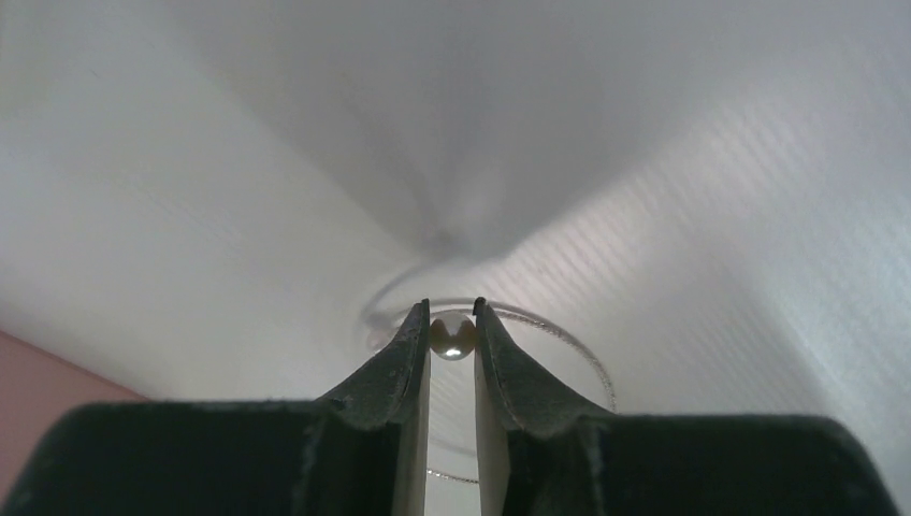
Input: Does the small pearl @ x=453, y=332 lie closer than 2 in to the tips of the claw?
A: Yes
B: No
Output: A
